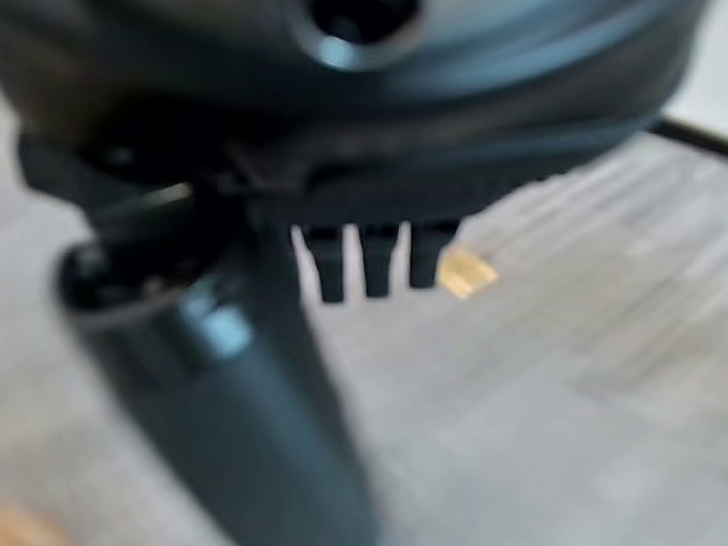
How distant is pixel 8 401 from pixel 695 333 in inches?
40.10

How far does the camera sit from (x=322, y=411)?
0.537 ft

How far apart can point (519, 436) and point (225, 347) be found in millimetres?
484

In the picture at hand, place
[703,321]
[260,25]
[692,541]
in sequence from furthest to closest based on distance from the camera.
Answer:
[703,321]
[692,541]
[260,25]

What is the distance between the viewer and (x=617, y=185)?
0.744 m

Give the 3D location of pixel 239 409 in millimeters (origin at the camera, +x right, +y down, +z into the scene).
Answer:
(-47, 51, 140)

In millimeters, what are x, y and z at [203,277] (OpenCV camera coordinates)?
(-40, 1, 96)

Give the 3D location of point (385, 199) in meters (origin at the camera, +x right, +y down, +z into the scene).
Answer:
(0.004, -0.014, 0.070)

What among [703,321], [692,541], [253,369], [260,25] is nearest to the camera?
[260,25]

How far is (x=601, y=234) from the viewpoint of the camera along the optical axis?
674mm

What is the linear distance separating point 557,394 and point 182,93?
0.575m

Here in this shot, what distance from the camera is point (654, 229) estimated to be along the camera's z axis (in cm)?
67.6

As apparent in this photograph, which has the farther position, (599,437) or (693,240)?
(693,240)

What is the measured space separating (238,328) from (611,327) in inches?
24.56

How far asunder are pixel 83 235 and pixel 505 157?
868 millimetres

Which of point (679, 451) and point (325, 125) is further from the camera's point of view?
point (679, 451)

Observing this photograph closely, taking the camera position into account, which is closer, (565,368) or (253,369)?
(253,369)

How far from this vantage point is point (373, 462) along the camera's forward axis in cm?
47.4

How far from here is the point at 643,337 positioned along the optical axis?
1.817ft

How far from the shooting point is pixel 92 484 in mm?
475

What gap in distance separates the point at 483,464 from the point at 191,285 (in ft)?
1.577

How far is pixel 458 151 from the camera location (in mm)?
61

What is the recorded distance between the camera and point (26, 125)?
71 millimetres
